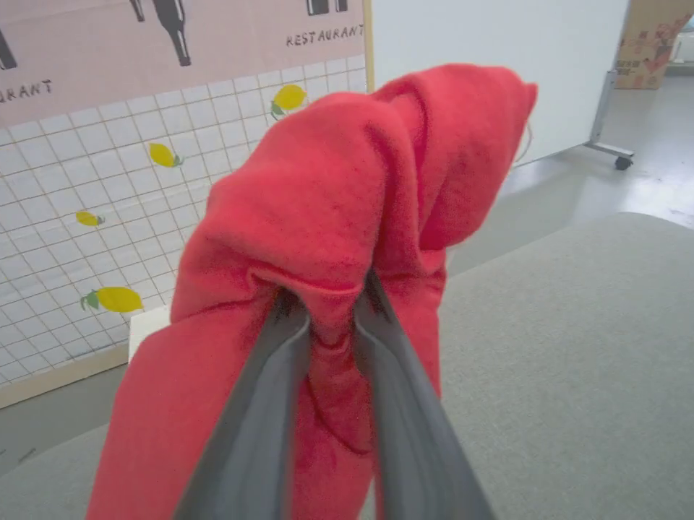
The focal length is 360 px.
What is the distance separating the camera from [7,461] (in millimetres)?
698

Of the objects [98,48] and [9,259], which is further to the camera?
[9,259]

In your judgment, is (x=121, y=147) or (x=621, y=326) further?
(x=121, y=147)

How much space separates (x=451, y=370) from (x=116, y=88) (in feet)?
2.30

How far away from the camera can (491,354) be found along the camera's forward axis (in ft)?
1.40

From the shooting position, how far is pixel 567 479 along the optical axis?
316 millimetres

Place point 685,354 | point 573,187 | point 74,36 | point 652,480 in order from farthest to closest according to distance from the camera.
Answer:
point 573,187
point 74,36
point 685,354
point 652,480

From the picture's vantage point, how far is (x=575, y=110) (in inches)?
58.33

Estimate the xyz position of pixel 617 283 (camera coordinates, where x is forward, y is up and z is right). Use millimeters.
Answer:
(510, -32, 373)

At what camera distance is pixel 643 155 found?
5.184 feet

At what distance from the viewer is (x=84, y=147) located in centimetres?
60.0

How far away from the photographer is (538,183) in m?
1.53

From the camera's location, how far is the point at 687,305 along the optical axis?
46.7 cm

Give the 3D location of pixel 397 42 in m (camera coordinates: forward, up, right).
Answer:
(0.973, 0.613, 0.142)

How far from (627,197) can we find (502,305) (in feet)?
4.05

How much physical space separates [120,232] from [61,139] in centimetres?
21.2

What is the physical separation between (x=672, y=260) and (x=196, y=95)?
0.84 m
